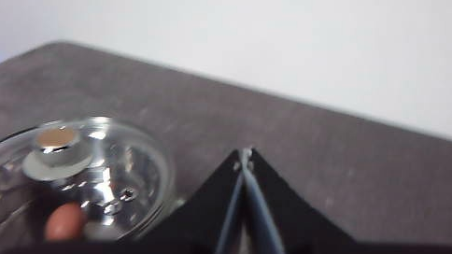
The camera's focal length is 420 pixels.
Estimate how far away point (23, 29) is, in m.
1.148
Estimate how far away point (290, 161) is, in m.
0.729
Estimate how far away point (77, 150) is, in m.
0.444
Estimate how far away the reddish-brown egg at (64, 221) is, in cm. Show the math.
Actual size: about 4.1 cm
Opposite edges: (47, 221), (85, 221)
Size in the image = 85 - 47 = 38 px
Distance = focal length * actual size / size in the image = 420 * 4.1 / 38 = 45.3 cm
